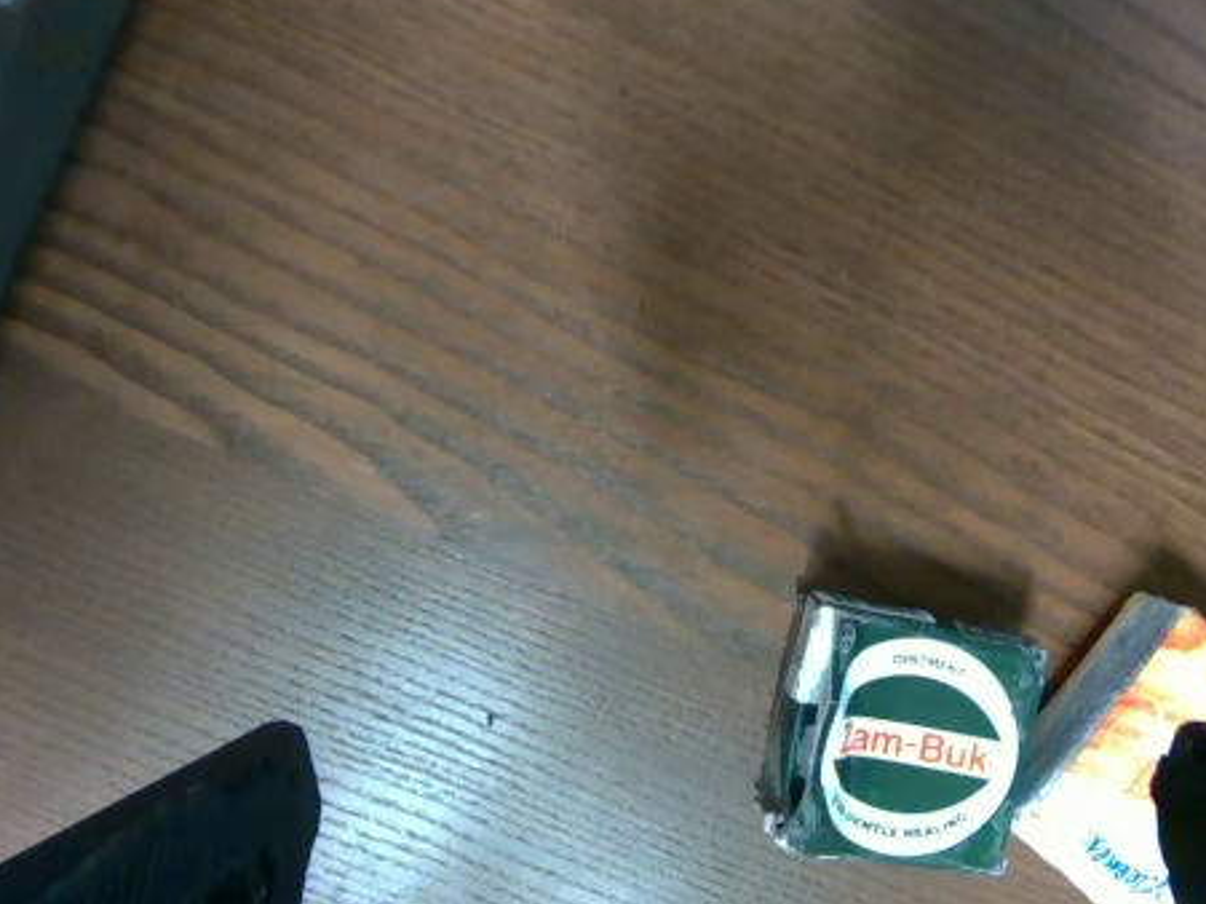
### distance camera the green Zam-Buk box at (910,694)
(in cm)
Its depth is about 21.4 cm.

### With the gripper opened to 8.5 cm, will the green Zam-Buk box at (910,694) fit between the fingers?
yes

